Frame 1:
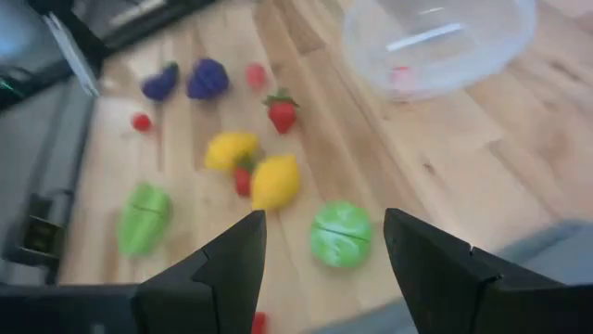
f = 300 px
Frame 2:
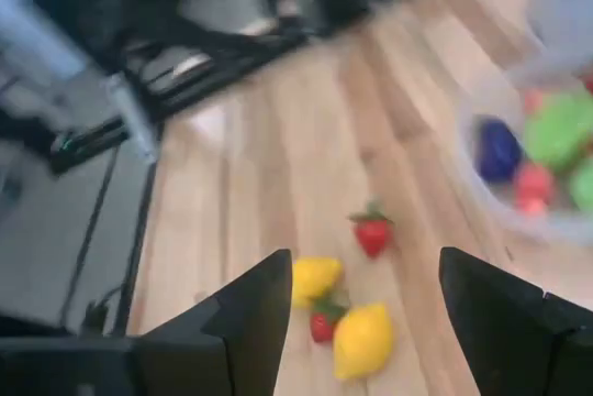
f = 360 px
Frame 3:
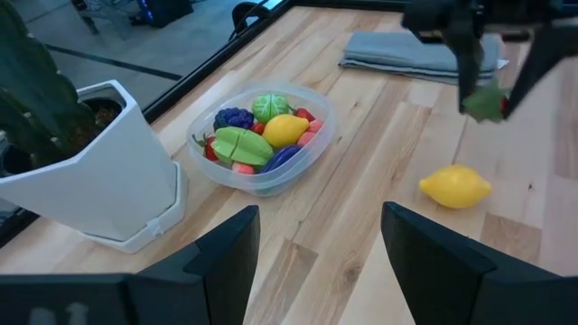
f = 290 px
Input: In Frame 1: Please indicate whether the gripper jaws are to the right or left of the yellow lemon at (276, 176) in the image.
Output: Right
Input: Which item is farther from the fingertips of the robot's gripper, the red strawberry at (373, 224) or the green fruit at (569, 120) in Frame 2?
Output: The green fruit
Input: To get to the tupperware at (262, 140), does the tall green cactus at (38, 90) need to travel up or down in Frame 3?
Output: Down
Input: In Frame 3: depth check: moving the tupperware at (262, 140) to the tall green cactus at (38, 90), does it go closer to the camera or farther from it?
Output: Closer
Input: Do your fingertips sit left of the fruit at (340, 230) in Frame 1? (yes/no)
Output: Yes
